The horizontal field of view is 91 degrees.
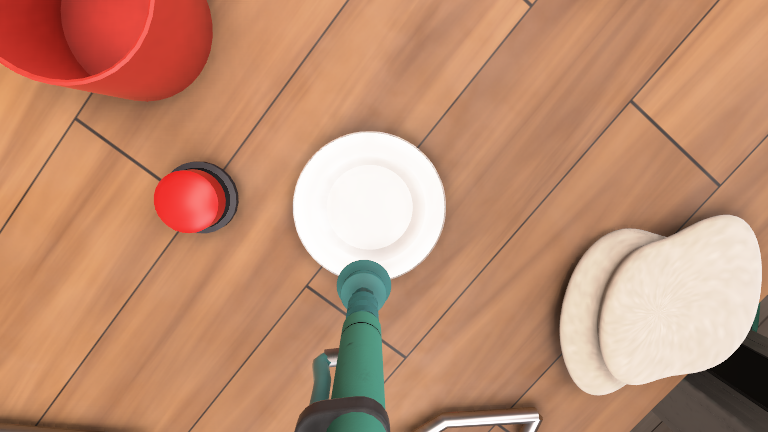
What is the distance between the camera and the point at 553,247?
293 mm

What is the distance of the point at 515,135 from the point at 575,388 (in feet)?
0.71

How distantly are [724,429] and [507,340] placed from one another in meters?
0.55

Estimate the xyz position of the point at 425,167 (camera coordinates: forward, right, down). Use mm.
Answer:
(266, 29, -34)

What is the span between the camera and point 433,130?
274 mm

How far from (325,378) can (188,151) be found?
0.21 metres

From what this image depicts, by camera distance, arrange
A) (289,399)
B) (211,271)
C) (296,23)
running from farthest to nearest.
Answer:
(289,399) → (211,271) → (296,23)

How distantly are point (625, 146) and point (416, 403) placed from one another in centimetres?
26.0

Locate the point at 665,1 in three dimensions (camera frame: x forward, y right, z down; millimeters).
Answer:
(263, 197, -150)

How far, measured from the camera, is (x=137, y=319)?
0.29 m

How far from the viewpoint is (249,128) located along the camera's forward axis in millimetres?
269

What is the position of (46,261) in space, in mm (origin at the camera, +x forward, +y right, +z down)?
(281, -252, 34)

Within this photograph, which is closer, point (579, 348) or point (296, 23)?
point (296, 23)

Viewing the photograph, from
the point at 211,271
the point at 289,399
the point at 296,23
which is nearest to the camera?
the point at 296,23

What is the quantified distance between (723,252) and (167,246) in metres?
0.41

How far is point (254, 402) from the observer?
30.8cm

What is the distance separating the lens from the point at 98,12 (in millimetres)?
249

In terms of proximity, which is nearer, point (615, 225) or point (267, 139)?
point (267, 139)

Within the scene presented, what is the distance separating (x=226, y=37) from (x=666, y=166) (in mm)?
333

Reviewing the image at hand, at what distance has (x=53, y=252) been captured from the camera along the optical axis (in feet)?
0.92

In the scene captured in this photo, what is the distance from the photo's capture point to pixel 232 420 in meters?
0.31

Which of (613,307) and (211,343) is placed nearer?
(613,307)

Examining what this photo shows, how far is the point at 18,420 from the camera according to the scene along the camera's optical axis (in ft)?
1.00
